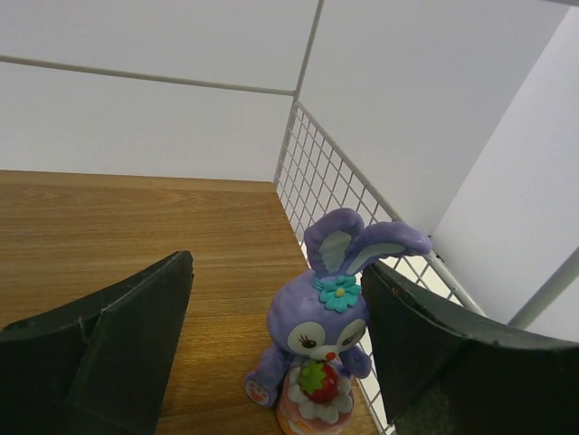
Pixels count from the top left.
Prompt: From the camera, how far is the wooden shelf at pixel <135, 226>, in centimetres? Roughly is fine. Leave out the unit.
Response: 21

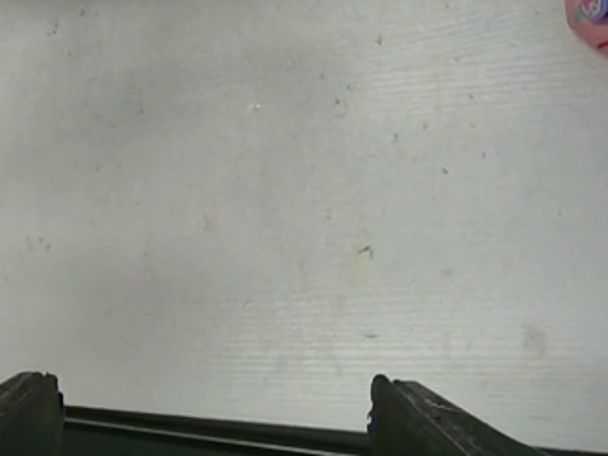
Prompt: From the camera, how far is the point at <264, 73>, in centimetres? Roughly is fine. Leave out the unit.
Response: 43

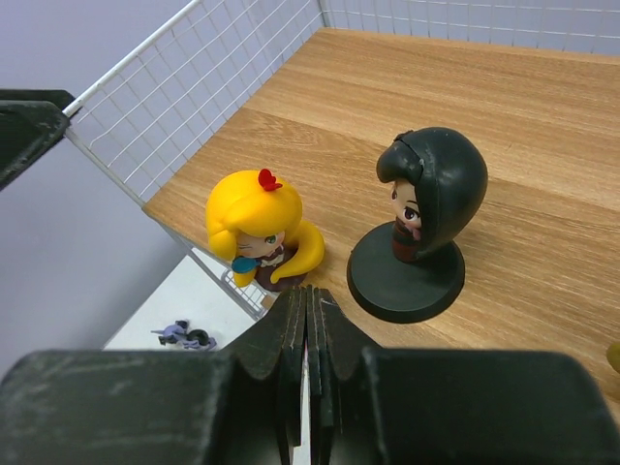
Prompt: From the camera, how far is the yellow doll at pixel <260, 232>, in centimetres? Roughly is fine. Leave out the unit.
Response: 13

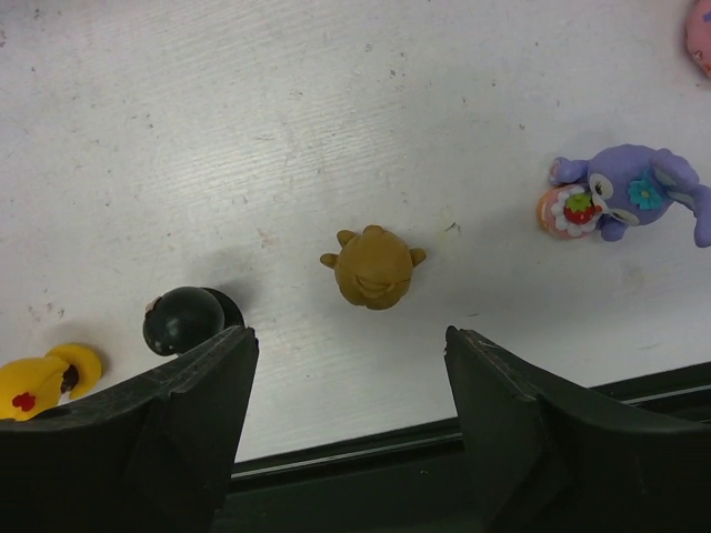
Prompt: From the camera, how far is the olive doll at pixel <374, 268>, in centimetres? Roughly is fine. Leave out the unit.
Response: 19

